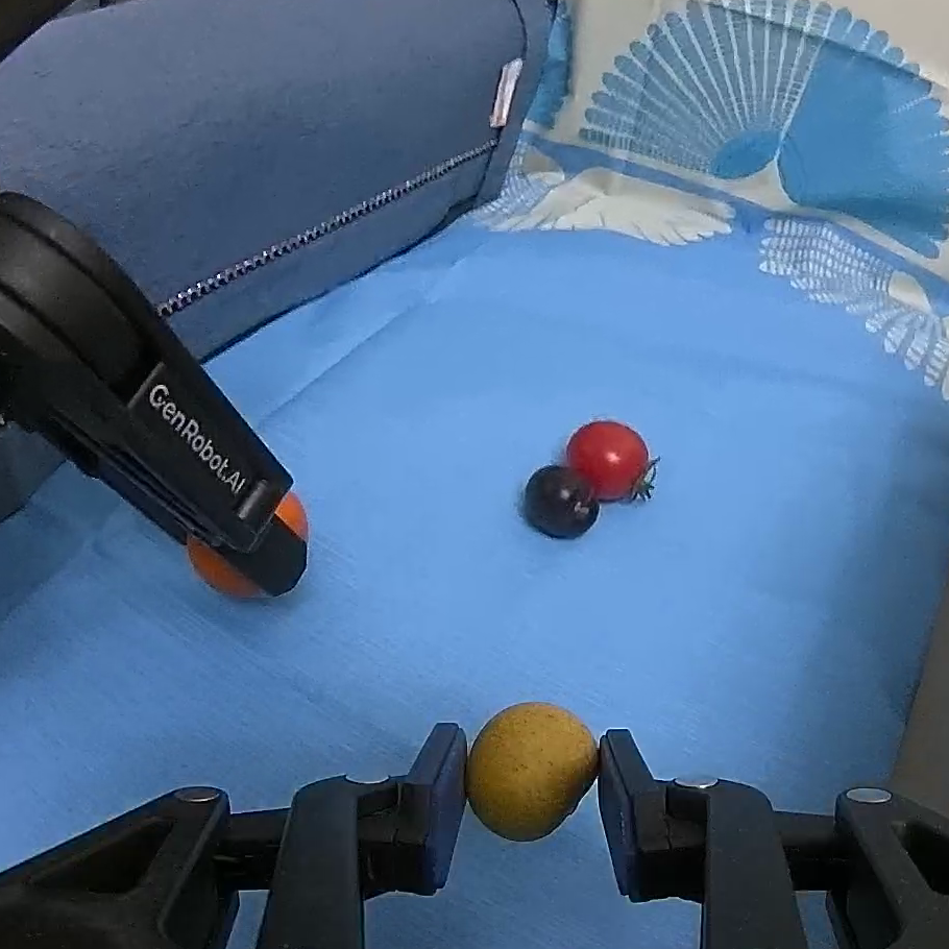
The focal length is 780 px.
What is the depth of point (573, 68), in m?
0.496
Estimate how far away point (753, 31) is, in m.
0.433
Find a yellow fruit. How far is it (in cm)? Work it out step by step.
Location: (532, 764)
Edges: (483, 823), (572, 715)
Apparent span = √((572 - 483)² + (823 - 715)²) = 140 px
Real span ≈ 2.5 cm
Depth = focal length · real span / apparent span = 780 · 2.5 / 140 = 13.9 cm
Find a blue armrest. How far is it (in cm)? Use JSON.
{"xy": [318, 110], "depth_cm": 34.6}
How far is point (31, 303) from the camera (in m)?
0.094
